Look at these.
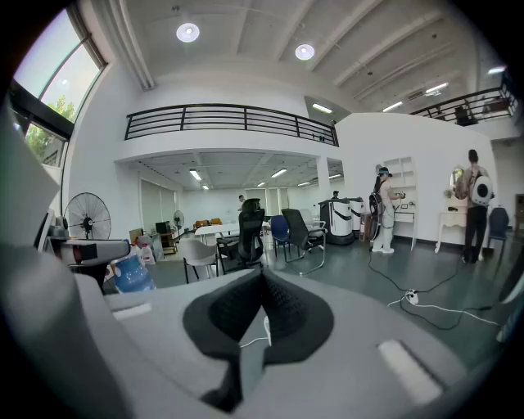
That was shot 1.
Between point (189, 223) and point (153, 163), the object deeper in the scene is point (189, 223).
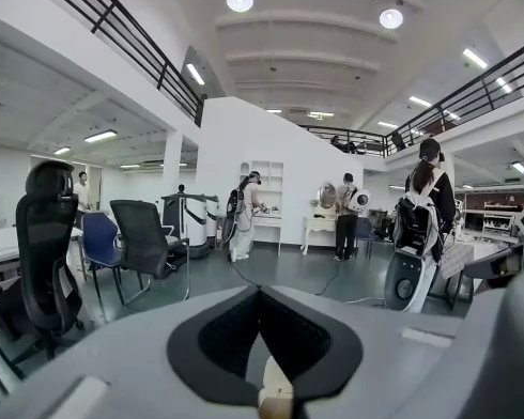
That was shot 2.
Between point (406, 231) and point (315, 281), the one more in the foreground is point (406, 231).
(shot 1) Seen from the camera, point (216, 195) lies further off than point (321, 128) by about 2.76 m.
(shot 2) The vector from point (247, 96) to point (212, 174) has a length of 5.86 m.
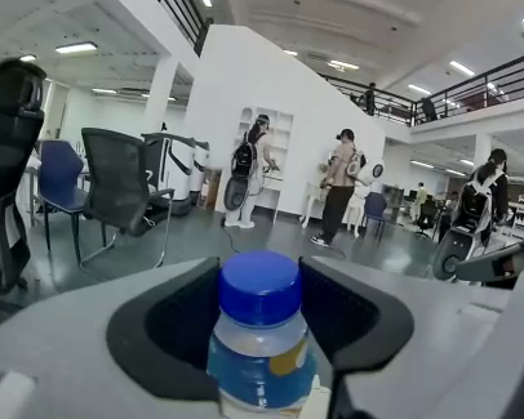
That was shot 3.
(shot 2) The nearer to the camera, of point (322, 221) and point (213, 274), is point (213, 274).
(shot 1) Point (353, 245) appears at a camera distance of 2.44 m.
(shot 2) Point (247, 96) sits 7.05 m from the camera.
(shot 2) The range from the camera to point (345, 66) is 4.39 m.
